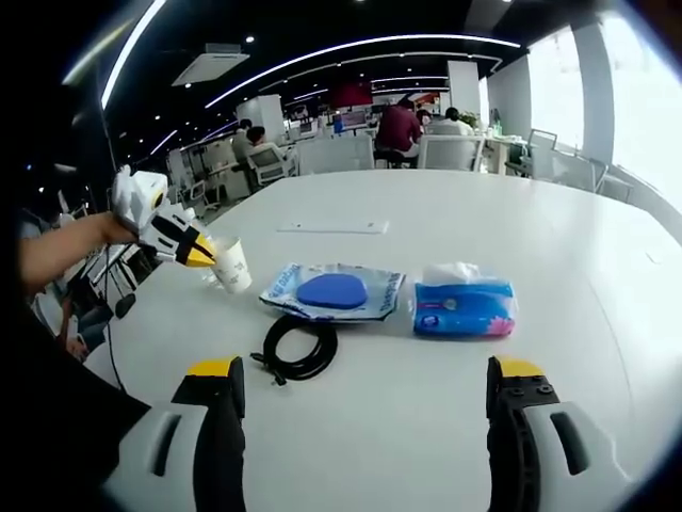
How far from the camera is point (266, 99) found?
385.9cm

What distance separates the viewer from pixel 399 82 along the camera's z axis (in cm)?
411.1

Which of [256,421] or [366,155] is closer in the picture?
[256,421]

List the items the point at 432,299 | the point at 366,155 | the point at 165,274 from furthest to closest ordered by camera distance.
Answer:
the point at 366,155 > the point at 165,274 > the point at 432,299

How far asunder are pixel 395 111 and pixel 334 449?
255.5 cm

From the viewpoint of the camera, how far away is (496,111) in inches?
130.15

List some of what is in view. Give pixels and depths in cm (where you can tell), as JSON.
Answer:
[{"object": "white table", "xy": [448, 213], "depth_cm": 58.1}, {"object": "flat pouch", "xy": [334, 292], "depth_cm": 35.4}, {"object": "coiled cable", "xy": [299, 347]}, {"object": "tissue pack", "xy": [464, 307], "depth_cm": 26.6}, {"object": "paper cup", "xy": [231, 266], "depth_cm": 32.4}]

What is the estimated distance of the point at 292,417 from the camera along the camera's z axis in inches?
8.26

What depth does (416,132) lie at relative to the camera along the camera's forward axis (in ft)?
6.842

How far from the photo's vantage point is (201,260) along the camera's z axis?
0.931ft

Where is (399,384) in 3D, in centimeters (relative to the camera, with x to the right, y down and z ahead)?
(4.9, 14.8, 23.6)

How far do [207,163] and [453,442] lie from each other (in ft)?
18.986

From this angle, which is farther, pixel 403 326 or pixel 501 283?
pixel 403 326

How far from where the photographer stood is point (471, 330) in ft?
0.840

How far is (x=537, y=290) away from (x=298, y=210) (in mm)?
707

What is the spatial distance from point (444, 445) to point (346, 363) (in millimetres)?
162

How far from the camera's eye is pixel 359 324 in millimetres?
319

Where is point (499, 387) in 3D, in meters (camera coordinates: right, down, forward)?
(0.059, 0.053, 0.069)
